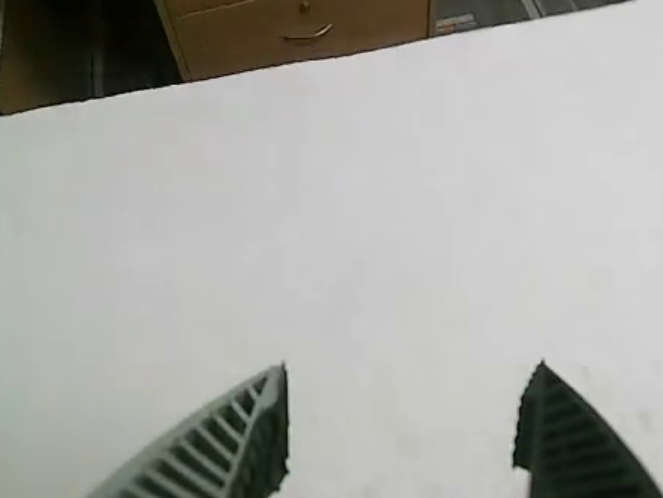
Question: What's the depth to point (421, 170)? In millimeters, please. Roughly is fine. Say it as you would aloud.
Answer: Three hundred ninety-one millimetres.

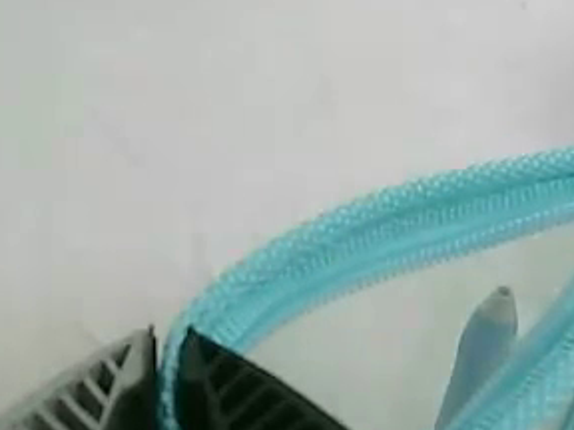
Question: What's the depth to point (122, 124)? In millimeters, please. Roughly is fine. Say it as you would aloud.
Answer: Three hundred seventy-nine millimetres.

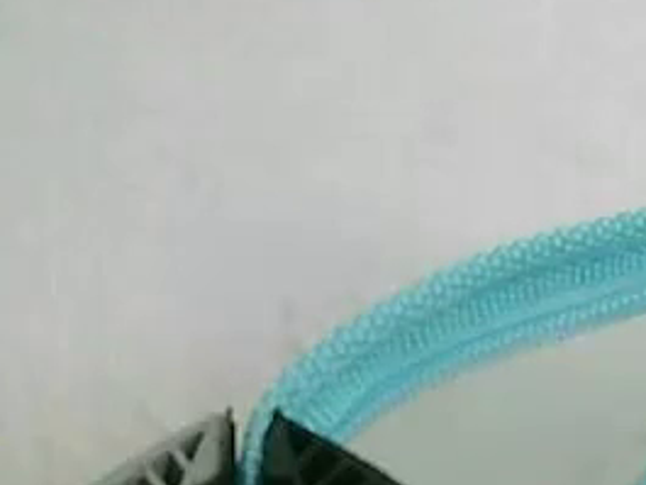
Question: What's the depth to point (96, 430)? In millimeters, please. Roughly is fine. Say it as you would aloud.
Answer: Three hundred thirty-nine millimetres.

